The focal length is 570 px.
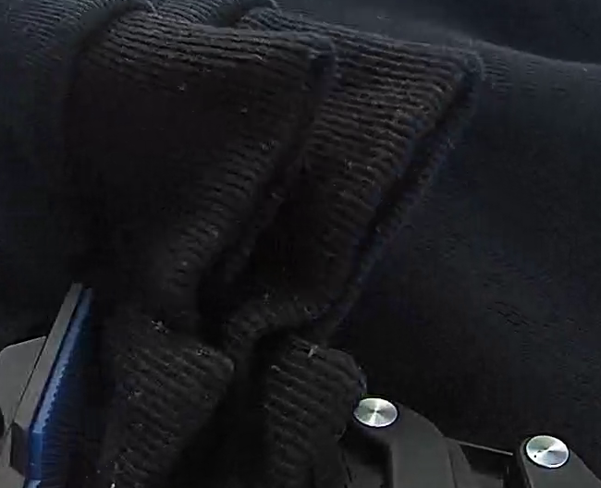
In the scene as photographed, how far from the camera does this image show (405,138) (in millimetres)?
85

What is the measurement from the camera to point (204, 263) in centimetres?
9.2

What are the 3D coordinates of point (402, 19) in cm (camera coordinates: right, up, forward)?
(2.8, 5.7, 14.0)

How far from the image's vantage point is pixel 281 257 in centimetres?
9.3

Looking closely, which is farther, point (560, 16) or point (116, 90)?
point (560, 16)

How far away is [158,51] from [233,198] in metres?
0.033

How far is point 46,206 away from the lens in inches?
5.19

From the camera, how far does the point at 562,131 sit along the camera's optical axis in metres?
0.112

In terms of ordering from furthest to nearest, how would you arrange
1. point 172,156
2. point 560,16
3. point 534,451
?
1. point 560,16
2. point 172,156
3. point 534,451

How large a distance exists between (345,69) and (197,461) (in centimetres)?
7.1

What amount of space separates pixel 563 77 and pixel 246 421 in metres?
0.097

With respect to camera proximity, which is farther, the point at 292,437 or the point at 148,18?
the point at 148,18

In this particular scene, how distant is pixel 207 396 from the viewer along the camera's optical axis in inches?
3.49

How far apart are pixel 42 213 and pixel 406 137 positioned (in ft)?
0.310

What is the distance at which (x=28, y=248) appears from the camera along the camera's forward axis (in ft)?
0.440

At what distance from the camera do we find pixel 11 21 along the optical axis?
0.124m

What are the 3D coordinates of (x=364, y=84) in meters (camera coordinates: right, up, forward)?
(0.011, 0.025, 0.090)

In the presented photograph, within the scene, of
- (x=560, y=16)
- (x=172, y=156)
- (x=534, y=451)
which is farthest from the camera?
(x=560, y=16)

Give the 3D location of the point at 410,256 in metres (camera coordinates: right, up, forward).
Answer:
(0.022, -0.003, 0.113)

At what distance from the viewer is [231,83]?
0.092m

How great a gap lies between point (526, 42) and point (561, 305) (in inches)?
2.68

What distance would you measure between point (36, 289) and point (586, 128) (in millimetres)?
135
